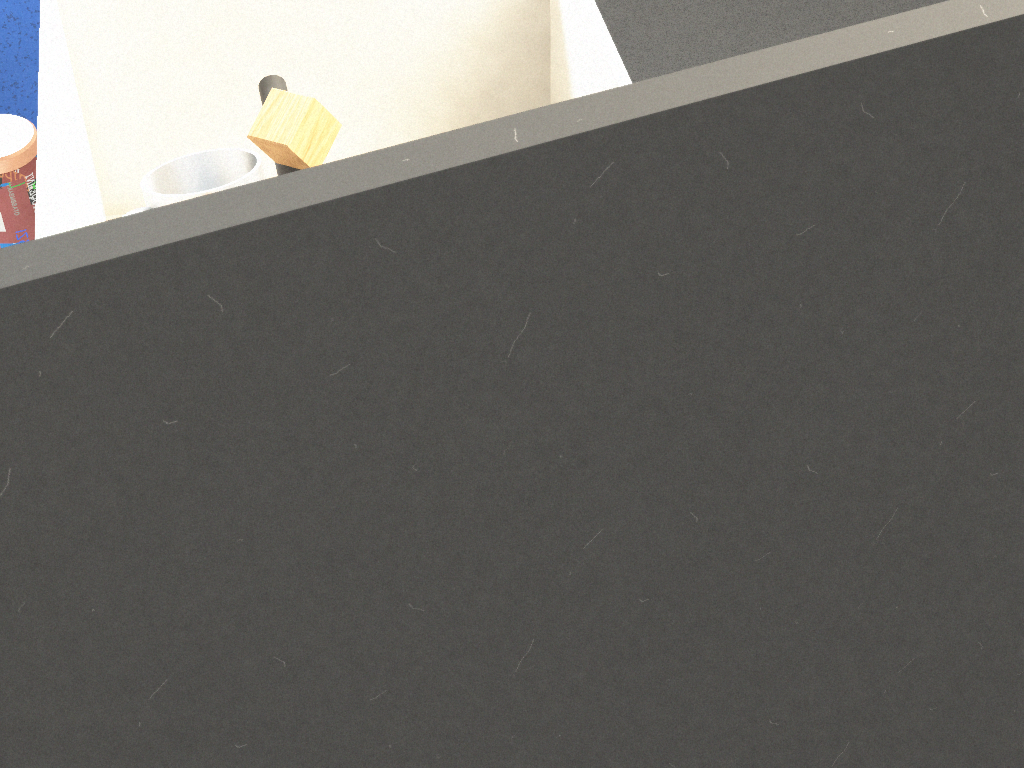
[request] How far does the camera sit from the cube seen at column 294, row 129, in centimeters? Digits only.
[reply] 117.7
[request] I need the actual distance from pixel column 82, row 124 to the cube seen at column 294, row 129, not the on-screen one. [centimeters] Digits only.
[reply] 23.5
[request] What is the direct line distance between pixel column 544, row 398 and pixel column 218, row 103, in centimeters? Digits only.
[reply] 78.4
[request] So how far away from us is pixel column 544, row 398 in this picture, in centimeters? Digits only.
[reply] 64.3
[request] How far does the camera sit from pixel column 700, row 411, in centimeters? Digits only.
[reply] 68.7
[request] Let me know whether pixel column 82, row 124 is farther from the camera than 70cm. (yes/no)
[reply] yes
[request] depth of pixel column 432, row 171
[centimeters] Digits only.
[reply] 55.1
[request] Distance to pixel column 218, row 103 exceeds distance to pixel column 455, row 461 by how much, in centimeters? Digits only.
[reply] 70.4
